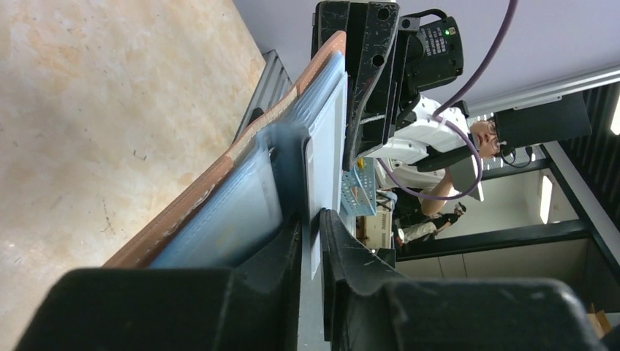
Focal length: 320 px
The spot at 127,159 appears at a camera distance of 31.0 cm.
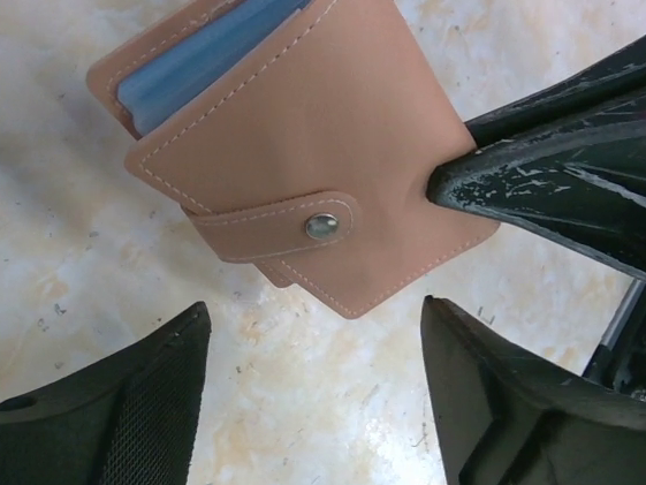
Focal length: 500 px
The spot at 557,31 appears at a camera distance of 34.4 cm.
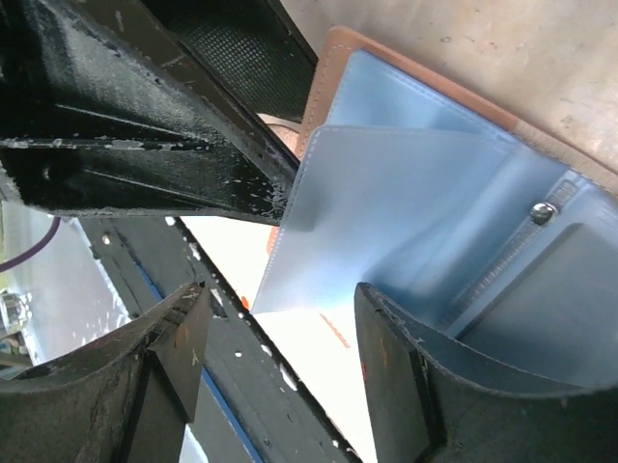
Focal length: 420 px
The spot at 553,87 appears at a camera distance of 10.6 cm.
